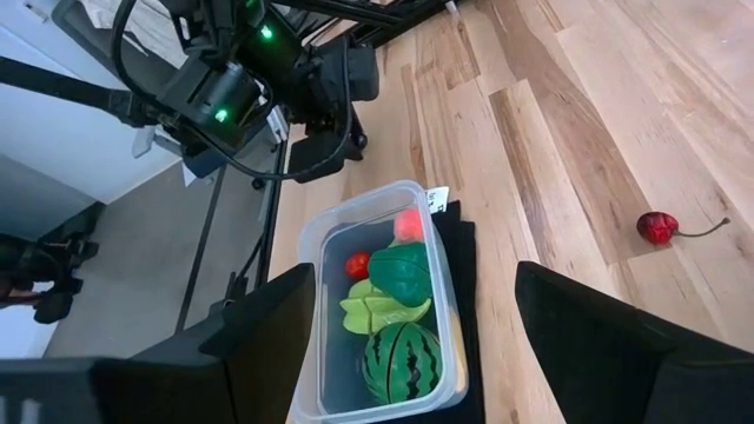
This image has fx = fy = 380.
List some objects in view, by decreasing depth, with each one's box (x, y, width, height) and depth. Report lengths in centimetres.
black cloth: [384, 201, 101, 223]; 35.2 cm
red tomato: [345, 252, 25, 29]; 34.7 cm
clear plastic container: [291, 180, 177, 244]; 29.1 cm
green toy watermelon: [368, 243, 64, 64]; 27.4 cm
red cherry: [636, 212, 94, 33]; 26.2 cm
green toy watermelon: [362, 323, 81, 81]; 25.5 cm

